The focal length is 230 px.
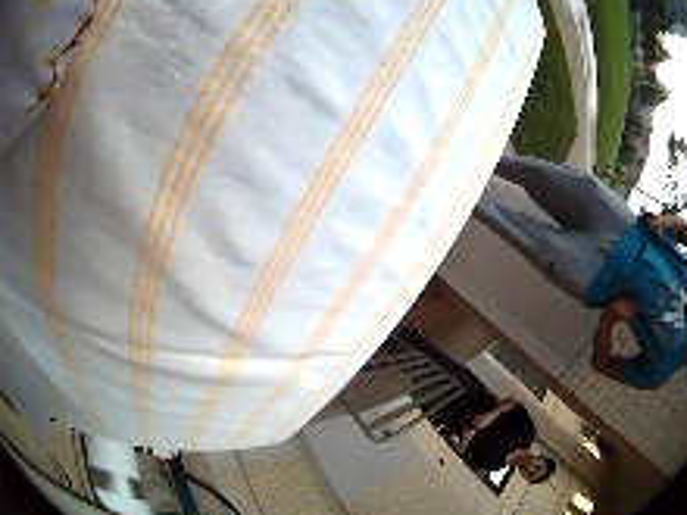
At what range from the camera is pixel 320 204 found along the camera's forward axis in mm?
122

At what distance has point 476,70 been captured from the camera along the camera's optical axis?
113mm

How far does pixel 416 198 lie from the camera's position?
15.5cm

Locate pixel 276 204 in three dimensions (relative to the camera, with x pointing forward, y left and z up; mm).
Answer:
(110, 33, 24)

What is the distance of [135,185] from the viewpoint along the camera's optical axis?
2.95 inches

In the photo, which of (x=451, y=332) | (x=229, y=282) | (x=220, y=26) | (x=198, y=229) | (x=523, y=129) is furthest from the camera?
(x=451, y=332)

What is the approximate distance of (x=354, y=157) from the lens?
0.374 feet

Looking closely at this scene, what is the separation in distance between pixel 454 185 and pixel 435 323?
2653 mm

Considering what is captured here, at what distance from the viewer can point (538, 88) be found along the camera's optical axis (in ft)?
3.98

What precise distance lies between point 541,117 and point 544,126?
7.04 inches

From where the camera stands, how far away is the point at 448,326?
2811mm

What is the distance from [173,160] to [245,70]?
0.155ft

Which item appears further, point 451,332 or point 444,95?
point 451,332

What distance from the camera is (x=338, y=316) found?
193mm

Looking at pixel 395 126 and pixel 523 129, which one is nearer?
pixel 395 126

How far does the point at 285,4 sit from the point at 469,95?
0.14 m

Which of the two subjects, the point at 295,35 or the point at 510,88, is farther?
the point at 510,88

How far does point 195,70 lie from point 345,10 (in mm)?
70

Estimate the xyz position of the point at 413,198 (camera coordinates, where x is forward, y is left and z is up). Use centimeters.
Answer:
(15.4, -4.8, 3.8)

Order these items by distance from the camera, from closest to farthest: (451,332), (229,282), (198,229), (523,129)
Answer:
1. (198,229)
2. (229,282)
3. (523,129)
4. (451,332)

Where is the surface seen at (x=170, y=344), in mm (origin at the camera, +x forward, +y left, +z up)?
(134, 111, -66)

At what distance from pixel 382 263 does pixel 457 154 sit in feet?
0.33

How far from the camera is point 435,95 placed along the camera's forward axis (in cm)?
11.2
